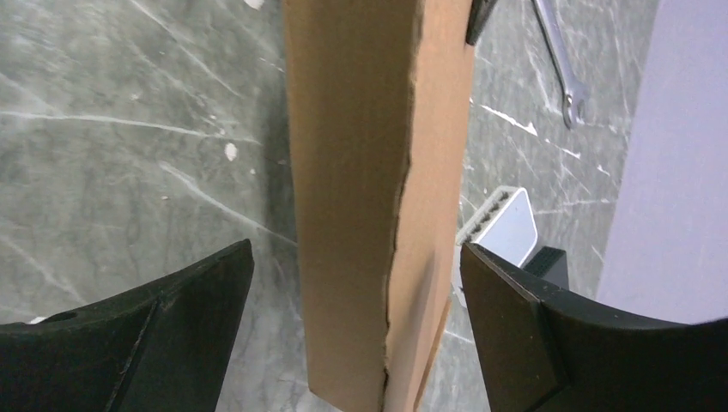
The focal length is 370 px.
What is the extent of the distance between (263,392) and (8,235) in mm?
149

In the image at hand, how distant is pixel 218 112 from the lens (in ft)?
0.60

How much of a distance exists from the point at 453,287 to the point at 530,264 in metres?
0.12

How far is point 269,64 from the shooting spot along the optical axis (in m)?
0.19

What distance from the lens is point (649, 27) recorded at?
53.5cm

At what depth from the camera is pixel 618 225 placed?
1.802 feet

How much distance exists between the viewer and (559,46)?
1.221 feet

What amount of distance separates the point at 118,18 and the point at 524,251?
0.34 m

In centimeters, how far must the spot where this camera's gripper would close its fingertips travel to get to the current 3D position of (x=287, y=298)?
9.3

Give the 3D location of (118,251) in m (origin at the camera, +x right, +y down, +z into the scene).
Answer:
(-0.112, 0.021, 0.164)

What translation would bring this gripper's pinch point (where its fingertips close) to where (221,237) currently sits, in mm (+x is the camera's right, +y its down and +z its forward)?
(-71, -2, 43)

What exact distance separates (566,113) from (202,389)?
0.42 m

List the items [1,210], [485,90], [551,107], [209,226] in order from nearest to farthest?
[1,210] < [209,226] < [485,90] < [551,107]

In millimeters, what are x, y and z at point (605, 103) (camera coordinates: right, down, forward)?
(303, -130, 476)

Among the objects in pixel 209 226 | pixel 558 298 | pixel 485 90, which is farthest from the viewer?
pixel 485 90

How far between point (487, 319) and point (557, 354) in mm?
42

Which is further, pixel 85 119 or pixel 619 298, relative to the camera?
pixel 619 298

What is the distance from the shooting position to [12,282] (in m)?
0.14

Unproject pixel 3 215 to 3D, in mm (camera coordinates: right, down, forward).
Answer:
(-139, 4, 139)

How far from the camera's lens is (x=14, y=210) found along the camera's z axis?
0.461 ft

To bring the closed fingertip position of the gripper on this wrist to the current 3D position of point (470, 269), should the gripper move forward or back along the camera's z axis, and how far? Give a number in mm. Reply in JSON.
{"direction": "back", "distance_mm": 18}

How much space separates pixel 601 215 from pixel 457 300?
0.32 metres

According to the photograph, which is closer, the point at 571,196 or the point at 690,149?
the point at 571,196

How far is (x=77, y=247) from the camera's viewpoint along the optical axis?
0.507 ft

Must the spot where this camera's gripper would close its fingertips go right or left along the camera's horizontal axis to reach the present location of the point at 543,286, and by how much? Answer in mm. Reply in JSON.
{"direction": "right", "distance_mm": 50}

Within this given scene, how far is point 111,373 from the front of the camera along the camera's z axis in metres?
0.07

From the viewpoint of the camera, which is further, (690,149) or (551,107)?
(690,149)
